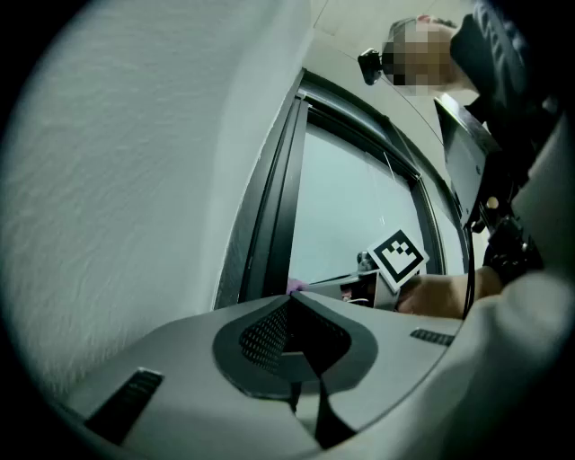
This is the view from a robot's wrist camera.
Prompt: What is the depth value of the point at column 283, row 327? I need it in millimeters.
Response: 94 mm.

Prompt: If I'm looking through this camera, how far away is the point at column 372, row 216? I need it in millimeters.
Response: 444 mm.

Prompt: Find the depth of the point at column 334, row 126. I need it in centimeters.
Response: 49.3 cm.

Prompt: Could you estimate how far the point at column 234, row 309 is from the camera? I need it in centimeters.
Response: 7.7 cm.

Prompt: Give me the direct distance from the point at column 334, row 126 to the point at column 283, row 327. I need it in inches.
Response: 27.5 in.

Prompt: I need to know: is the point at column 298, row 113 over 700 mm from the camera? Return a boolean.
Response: False

